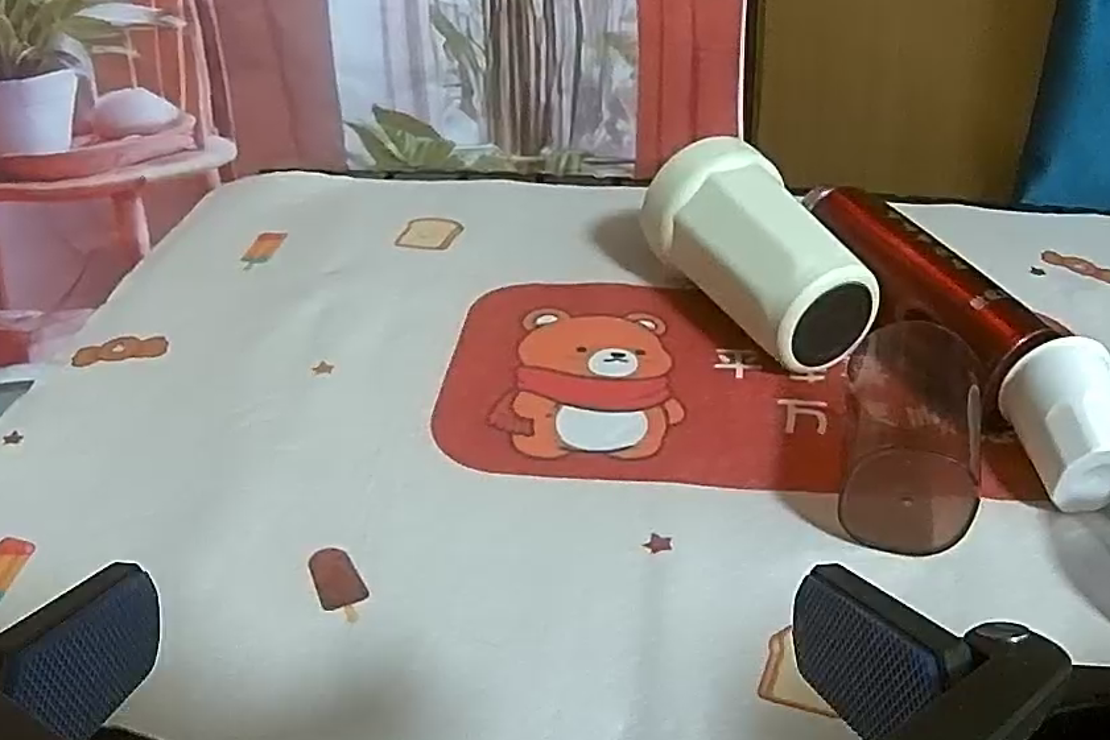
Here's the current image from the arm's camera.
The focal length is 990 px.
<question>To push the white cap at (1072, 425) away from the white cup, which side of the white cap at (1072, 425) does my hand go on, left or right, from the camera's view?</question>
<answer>left</answer>
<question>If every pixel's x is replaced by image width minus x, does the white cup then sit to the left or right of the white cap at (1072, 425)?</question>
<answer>right</answer>
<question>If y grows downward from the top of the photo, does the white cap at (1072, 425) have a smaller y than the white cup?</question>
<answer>no</answer>
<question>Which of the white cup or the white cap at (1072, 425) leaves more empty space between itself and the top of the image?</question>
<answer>the white cap</answer>
